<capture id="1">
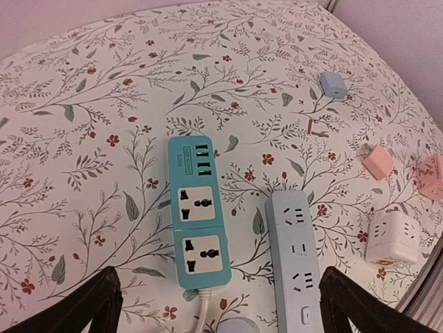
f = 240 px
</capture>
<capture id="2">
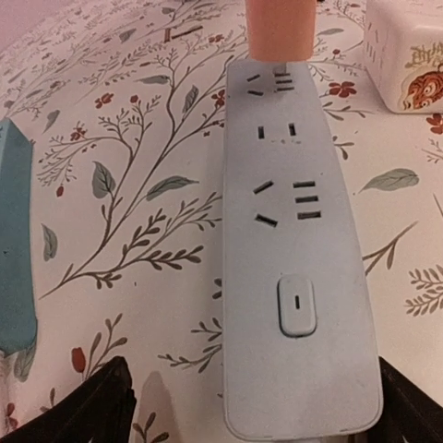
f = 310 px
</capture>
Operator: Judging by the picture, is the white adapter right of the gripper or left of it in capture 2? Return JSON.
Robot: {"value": "right"}
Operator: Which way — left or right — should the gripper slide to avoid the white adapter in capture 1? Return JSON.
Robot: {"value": "left"}
